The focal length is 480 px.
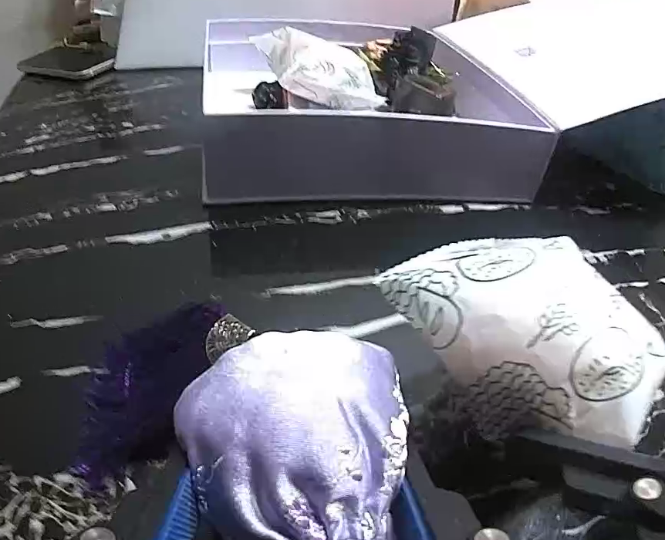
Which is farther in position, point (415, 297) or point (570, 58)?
point (570, 58)

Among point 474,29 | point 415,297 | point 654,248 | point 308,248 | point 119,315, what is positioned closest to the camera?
point 415,297

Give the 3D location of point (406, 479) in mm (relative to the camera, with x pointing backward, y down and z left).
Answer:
(-94, 44, -16)

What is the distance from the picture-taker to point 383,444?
0.10 meters

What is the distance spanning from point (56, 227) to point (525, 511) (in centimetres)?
26.7

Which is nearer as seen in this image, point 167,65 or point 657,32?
point 657,32

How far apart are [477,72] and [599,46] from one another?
0.11 m

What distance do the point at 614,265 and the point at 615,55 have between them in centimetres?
18.0

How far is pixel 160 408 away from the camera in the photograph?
0.518ft

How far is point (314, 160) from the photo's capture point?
9.97 inches

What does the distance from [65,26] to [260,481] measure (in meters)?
0.66

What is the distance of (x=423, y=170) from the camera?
0.890 ft

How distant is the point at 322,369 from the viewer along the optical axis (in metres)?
0.11

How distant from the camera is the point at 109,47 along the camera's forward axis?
0.45m

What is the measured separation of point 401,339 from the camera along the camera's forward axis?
20.4 cm

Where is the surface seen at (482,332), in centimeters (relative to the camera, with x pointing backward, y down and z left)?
(-12.7, 1.7, -4.2)

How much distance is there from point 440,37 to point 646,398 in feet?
1.27

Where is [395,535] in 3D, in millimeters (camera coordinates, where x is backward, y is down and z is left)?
(-88, 55, -14)

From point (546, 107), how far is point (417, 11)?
0.652 ft

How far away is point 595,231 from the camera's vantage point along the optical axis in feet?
0.97

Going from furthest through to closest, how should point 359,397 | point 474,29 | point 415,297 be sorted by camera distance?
point 474,29
point 415,297
point 359,397

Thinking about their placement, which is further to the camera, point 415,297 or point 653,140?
point 653,140

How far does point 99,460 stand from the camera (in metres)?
0.14
